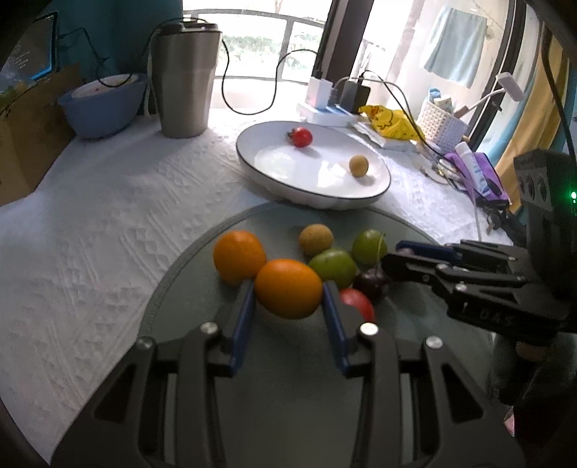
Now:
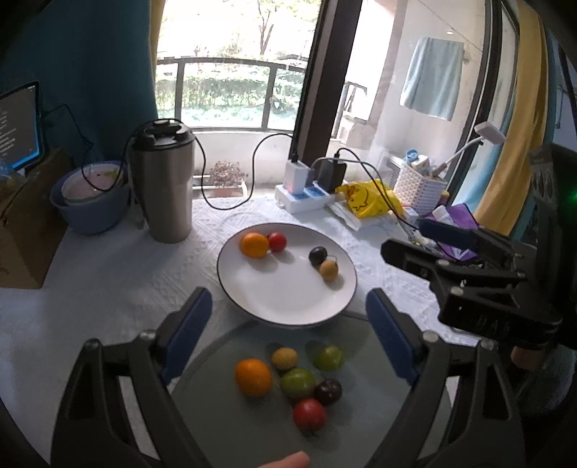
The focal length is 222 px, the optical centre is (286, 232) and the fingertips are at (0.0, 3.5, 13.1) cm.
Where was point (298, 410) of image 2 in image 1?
[337, 300]
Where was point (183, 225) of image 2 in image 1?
[200, 116]
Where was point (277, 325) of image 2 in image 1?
[309, 195]
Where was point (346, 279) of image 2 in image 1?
[377, 177]
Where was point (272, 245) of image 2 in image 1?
[296, 139]
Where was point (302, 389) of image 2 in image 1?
[341, 272]
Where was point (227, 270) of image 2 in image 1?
[250, 147]
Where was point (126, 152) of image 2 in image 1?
[146, 49]
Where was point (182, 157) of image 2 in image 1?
[209, 43]
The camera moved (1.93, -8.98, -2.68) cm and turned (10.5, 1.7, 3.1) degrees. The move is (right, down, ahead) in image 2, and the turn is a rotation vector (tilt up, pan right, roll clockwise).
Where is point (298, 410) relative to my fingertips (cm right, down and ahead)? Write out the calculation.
Same point in image 1: (337, 300)
Lens distortion: too large to triangulate
Depth by eye ≈ 14.3 cm
Right of the camera ≈ 1.0 cm
Down from the camera ≈ 15.2 cm
From the fingertips = (right, down, depth) - fingertips = (1.0, 15.2, 14.3) - (0.0, 3.5, 13.1) = (1.0, 11.7, 1.2) cm
Would the fingertips close on that exact spot? no
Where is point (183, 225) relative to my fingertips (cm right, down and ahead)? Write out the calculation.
Same point in image 1: (200, 116)
Lens distortion: too large to triangulate
Depth by eye ≈ 30.2 cm
Right of the camera ≈ -15.2 cm
Down from the camera ≈ -1.1 cm
From the fingertips = (right, down, depth) - fingertips = (-15.2, -1.1, 30.2) - (0.0, 3.5, 13.1) = (-15.2, -4.6, 17.1) cm
Would the fingertips close on that exact spot? no
